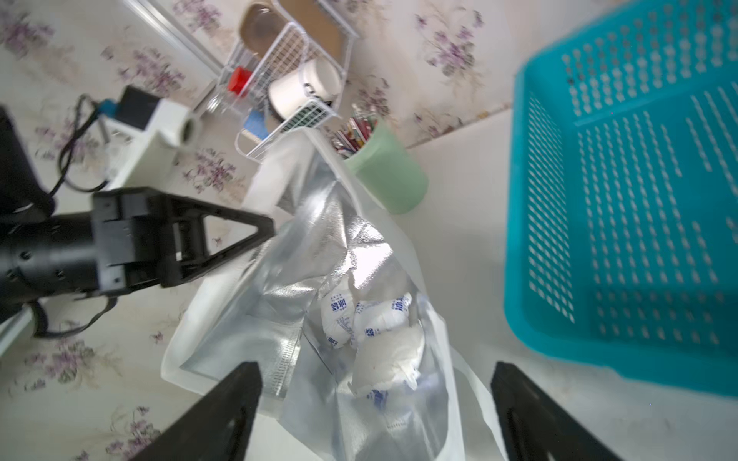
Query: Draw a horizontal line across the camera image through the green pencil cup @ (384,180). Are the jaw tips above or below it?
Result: below
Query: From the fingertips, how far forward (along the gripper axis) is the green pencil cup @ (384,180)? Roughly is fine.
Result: 0.39 m
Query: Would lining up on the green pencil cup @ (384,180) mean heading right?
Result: yes
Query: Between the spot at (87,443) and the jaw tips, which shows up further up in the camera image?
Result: the jaw tips
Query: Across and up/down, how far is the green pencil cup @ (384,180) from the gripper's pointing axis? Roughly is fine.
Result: 0.02 m right, 0.05 m down
